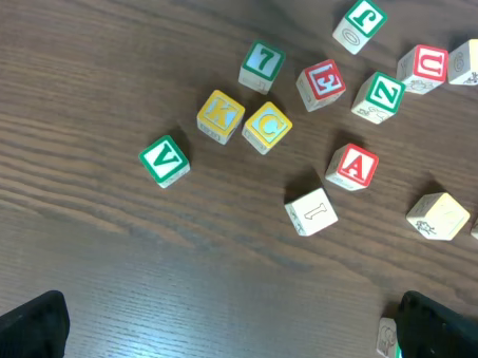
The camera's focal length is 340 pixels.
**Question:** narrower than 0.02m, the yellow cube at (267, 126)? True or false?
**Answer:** false

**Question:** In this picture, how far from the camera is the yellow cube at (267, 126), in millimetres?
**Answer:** 283mm

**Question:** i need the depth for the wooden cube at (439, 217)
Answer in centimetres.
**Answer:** 28.5cm

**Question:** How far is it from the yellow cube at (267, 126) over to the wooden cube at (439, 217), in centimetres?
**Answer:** 16.3cm

